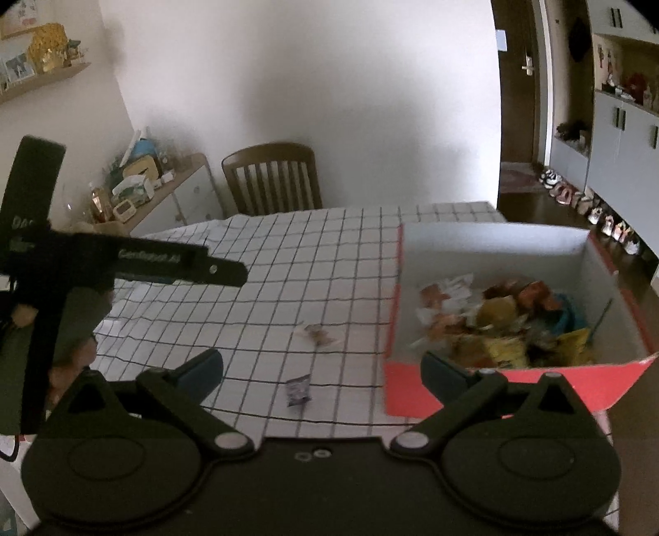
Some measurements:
Operator: What depth does the camera see the snacks at (503, 322) at?
A) 118.6 centimeters B) 27.7 centimeters C) 73.1 centimeters D) 45.0 centimeters
Robot: B
Operator: What's the distance to the surface at (353, 333) from the camera position?
A) 291.2 centimeters B) 149.5 centimeters C) 76.8 centimeters D) 39.4 centimeters
Robot: D
Operator: I want to know how far the red box at (556, 380) is from the camera.
A) 4.7 centimeters B) 7.1 centimeters
Robot: B
Operator: Distance of the surface at (295, 95) from camera < 200 centimeters?
A) No B) Yes
Robot: B
Operator: How far back from the lens is the surface at (168, 120)?
A) 212.5 centimeters B) 113.1 centimeters
Robot: B
Operator: Let me know the depth of the surface at (582, 354).
A) 15.9 centimeters B) 6.4 centimeters C) 24.9 centimeters D) 10.1 centimeters
Robot: C
Operator: How far is the surface at (108, 171) from me, looking through this camera?
A) 101.6 centimeters B) 56.2 centimeters
Robot: A
Operator: Depth-wise, which is further back, the surface at (362, 52) or the surface at (490, 352)?
A) the surface at (490, 352) B) the surface at (362, 52)
Robot: B
